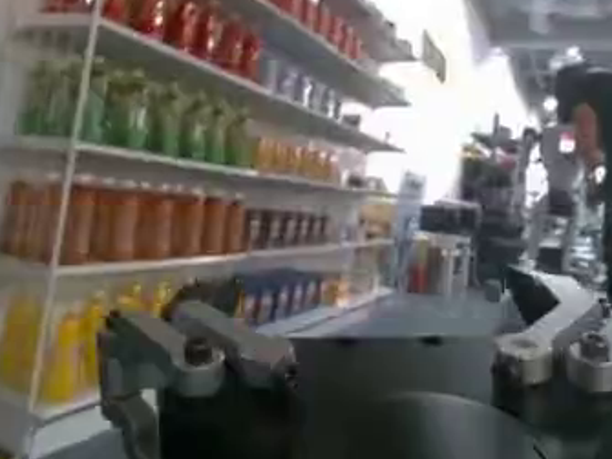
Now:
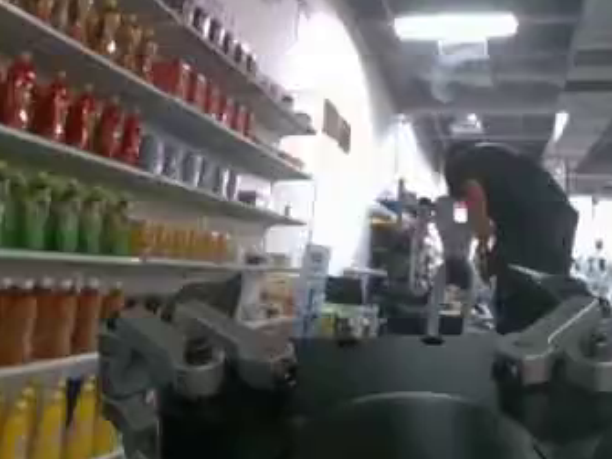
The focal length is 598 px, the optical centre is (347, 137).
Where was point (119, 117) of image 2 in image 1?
[239, 34]
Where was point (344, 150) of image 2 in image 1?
[440, 81]
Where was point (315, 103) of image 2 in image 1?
[414, 31]
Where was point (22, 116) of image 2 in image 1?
[156, 29]
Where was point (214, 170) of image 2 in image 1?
[322, 92]
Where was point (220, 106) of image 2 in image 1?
[329, 28]
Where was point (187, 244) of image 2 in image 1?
[298, 161]
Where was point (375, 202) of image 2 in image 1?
[469, 135]
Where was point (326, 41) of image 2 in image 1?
out of view
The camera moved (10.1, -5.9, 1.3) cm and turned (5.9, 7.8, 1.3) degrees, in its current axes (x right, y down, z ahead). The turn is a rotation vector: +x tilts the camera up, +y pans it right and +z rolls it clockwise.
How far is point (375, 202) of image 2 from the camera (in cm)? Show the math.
Match in image 1: (469, 135)
Lens distortion: small
Without the rotation = (469, 135) rotated by (-5.9, -7.8, -1.3) degrees = (387, 195)
Shift in x = 387 − 375 = 12 px
Pixels from centre = 387 − 347 = 40 px
Depth = (focal length × move right − pixels from centre × move ahead) ÷ shift = (598 × 10.1 − 40 × 1.3) ÷ 12 = (6039.8 − 52) ÷ 12 = 5987.8 ÷ 12 = 499.0 cm
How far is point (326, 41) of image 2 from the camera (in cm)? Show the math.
Match in image 1: out of view, so can't triangulate
Depth by eye ≈ 395.0 cm
